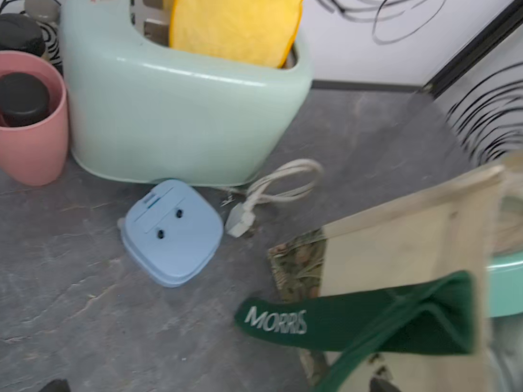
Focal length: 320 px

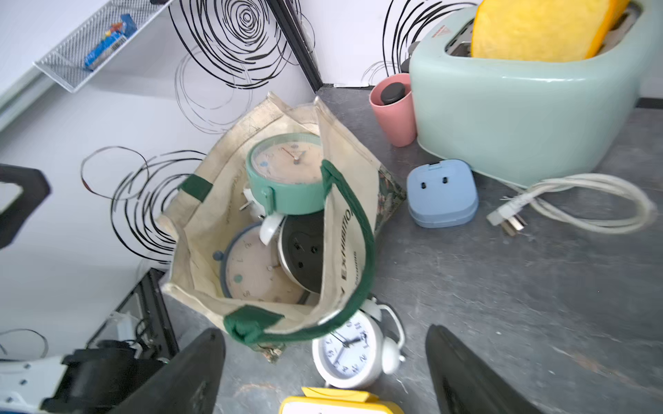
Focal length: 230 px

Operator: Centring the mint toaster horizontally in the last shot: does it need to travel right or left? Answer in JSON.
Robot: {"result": "left"}
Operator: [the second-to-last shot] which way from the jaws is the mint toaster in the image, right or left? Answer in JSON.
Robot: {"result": "left"}
